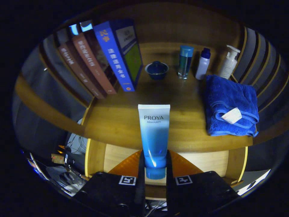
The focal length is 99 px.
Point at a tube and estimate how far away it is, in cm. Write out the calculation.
Pixel: (154, 133)
Endpoints: (141, 141), (168, 142)
Size in pixels = sqrt((168 - 141)^2 + (142 - 141)^2) = 27 px
True size ≈ 3.0 cm
Depth = focal length * true size / size in pixels = 99 * 3.0 / 27 = 11.0 cm
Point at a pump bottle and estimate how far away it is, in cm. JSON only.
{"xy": [229, 61], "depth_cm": 20.1}
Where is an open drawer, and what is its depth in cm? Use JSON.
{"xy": [202, 163], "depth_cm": 26.2}
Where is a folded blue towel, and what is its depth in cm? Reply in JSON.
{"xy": [229, 102], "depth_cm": 18.5}
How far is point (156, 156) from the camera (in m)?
0.11
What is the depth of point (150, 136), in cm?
10.7
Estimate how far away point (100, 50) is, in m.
0.17
